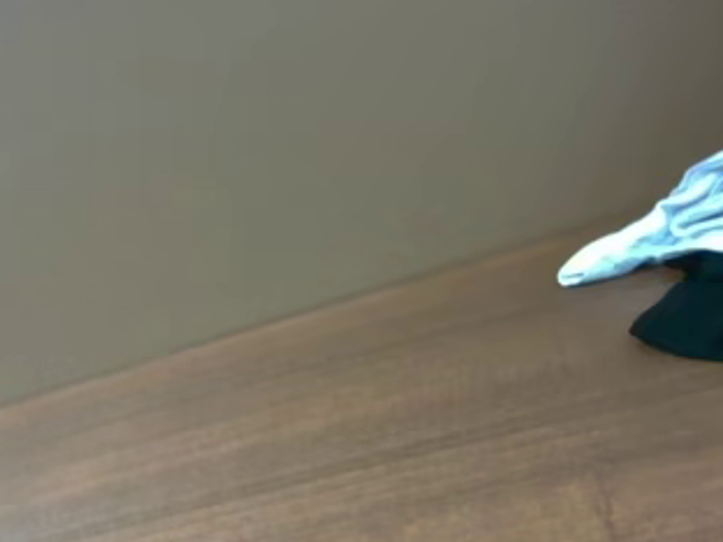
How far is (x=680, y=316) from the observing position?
1.452ft

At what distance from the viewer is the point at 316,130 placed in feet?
1.878

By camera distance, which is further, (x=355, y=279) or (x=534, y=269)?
(x=355, y=279)

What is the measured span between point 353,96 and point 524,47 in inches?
4.96

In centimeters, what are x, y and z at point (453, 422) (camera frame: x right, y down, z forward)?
(5.3, 8.8, 43.5)

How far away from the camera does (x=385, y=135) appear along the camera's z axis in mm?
578

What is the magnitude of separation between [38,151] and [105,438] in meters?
0.225

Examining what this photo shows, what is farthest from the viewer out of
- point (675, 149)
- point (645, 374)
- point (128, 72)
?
point (675, 149)

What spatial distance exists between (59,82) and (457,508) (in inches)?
16.12

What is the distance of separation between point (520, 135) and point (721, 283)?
0.197m

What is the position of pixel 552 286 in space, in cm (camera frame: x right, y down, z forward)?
(13.5, 1.2, 54.7)

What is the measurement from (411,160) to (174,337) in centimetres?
25.2

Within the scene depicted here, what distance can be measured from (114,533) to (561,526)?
26.4 cm

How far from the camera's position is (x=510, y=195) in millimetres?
606

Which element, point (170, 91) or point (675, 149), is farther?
point (675, 149)

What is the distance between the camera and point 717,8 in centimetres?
55.3

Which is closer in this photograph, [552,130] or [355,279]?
[552,130]

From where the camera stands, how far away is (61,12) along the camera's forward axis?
523 mm

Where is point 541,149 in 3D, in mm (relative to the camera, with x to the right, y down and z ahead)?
(135, -91, 591)

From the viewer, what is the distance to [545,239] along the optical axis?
61.9 centimetres

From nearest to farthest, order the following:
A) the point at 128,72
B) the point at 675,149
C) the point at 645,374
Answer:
1. the point at 645,374
2. the point at 128,72
3. the point at 675,149

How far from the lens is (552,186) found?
605mm

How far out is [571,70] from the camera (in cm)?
56.6
